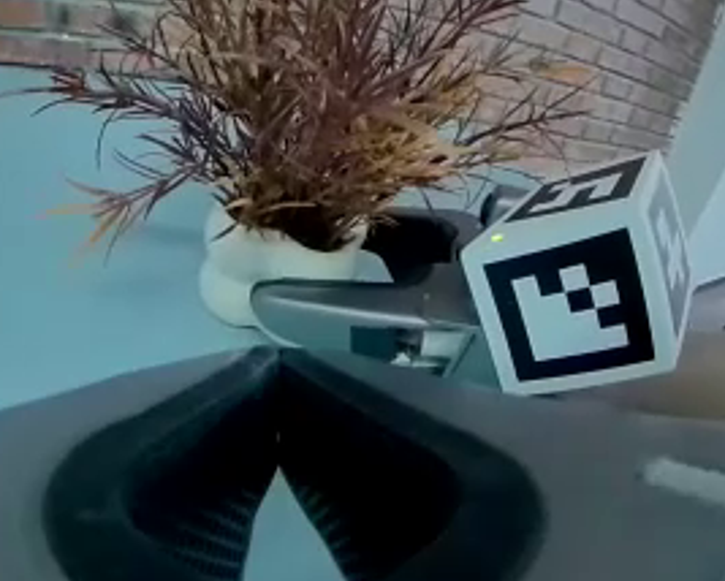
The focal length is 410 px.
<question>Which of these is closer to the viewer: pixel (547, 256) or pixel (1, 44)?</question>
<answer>Pixel (547, 256).</answer>
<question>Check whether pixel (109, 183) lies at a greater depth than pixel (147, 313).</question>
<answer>Yes.</answer>
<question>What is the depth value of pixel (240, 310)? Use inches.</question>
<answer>Approx. 9.5 in.</answer>
